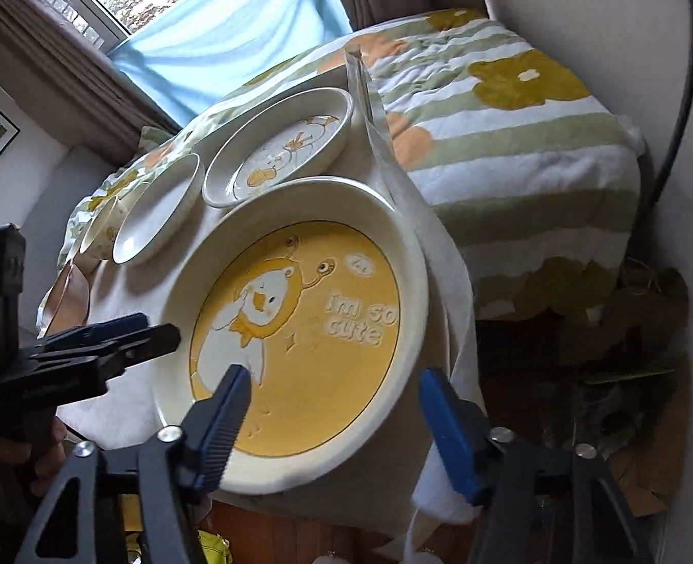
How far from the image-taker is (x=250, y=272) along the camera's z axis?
0.214 meters

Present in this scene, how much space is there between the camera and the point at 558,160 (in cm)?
36.7

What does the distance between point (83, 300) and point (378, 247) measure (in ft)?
1.482

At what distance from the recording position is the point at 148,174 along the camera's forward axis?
1.007 metres

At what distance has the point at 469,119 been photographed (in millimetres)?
465

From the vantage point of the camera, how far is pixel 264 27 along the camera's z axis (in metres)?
1.047

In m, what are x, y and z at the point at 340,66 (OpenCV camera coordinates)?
(-0.004, -0.247, 0.299)

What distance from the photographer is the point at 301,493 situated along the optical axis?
138 millimetres

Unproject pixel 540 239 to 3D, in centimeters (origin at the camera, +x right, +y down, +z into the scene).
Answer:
(30.3, -6.8, 41.9)

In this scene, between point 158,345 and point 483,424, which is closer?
point 483,424

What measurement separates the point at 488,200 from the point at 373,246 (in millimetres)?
316

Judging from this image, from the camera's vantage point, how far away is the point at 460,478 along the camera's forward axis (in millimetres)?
67

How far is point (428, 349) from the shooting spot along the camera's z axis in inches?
5.56

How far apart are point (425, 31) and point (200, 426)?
3.482ft

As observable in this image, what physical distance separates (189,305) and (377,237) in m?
0.146

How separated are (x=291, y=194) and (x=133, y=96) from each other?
5.500ft

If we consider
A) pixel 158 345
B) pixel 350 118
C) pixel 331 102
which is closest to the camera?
pixel 158 345

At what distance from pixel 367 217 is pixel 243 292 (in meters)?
0.100

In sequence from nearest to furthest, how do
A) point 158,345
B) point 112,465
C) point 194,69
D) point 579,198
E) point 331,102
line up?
point 112,465
point 158,345
point 331,102
point 579,198
point 194,69

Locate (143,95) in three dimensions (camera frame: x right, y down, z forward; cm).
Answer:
(-103.1, -97.9, 115.8)

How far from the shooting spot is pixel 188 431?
7.3 cm

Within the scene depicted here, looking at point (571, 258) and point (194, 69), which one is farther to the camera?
point (194, 69)

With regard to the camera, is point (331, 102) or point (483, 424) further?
point (331, 102)
